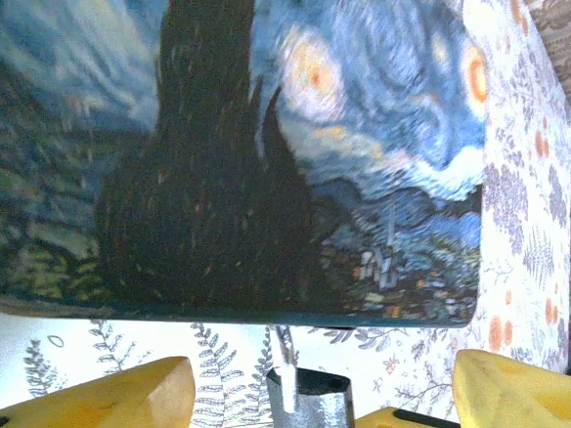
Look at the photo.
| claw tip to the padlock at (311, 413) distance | 0.046 meters. |
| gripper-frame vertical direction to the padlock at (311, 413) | Down. |
